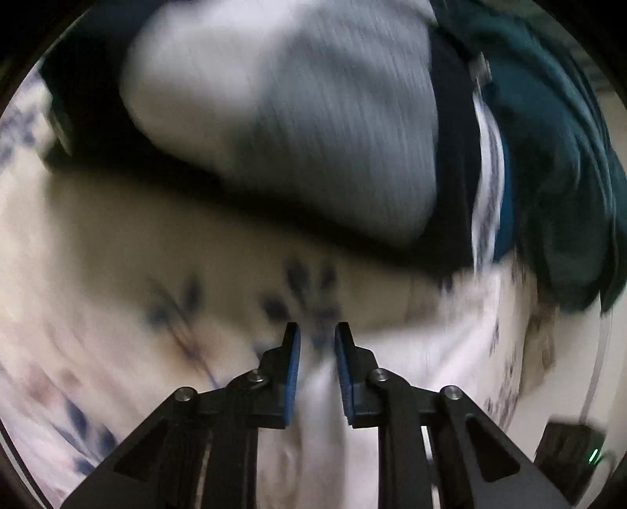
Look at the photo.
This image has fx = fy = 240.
- distance from camera to the spot at (295,259)?
a: 5 inches
b: 8 inches
- a
- Need to know the nearer one: the spot at (311,262) or the spot at (495,393).
a: the spot at (311,262)
b: the spot at (495,393)
- a
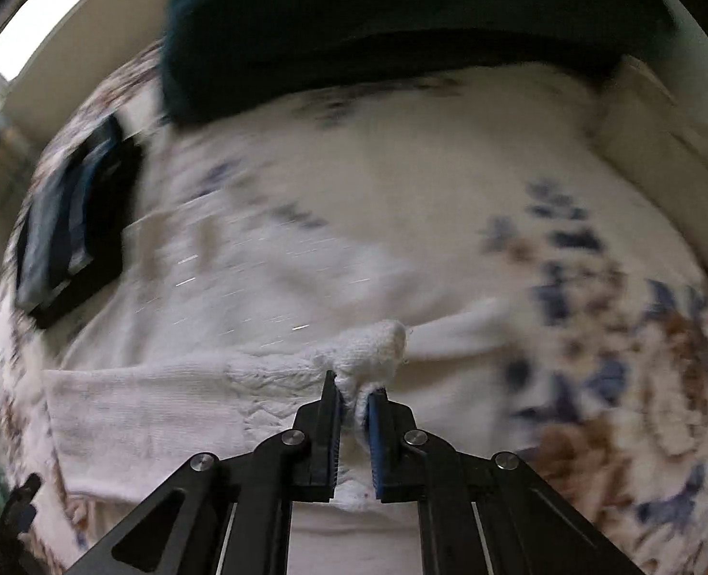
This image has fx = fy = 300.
- distance from camera to the spot at (176,341)?
a: 9 inches
b: 14 inches
- a
- Need to know the nearer one: the spot at (481,508) or the spot at (520,425).
a: the spot at (481,508)
b: the spot at (520,425)
- a
